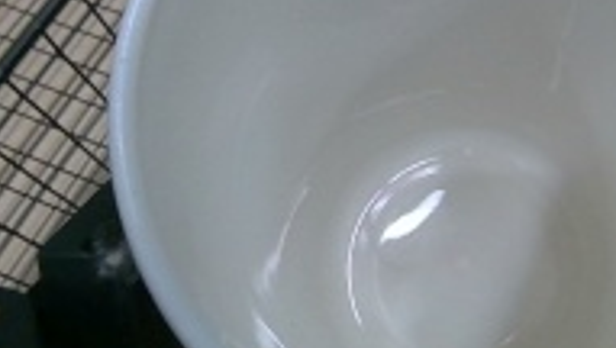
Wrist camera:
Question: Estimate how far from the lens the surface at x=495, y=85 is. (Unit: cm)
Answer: Around 10.8 cm.

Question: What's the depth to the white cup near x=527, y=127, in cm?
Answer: Approximately 11.5 cm.

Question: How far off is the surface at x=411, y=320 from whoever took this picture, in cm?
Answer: Close to 11.9 cm.

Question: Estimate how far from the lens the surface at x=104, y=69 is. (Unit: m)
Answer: The surface at x=104, y=69 sits about 0.283 m away.

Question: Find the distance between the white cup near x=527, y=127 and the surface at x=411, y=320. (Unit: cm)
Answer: Close to 3.8 cm.

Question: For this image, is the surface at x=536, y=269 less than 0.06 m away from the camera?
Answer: no

